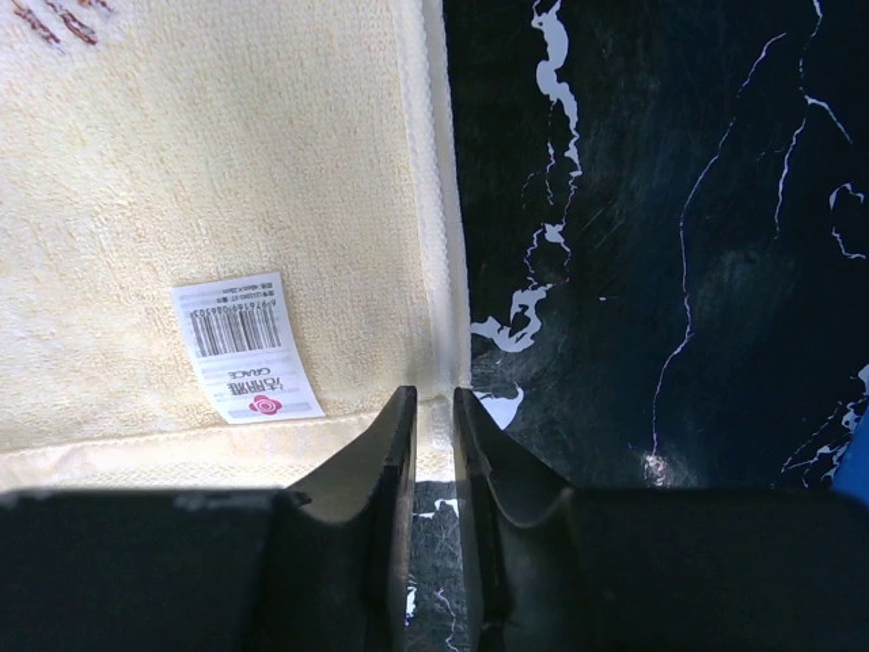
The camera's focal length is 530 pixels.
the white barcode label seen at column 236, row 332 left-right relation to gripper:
left
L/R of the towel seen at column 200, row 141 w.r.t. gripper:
left
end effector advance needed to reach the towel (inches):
1.1
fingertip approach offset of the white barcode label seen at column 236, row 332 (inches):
0.4
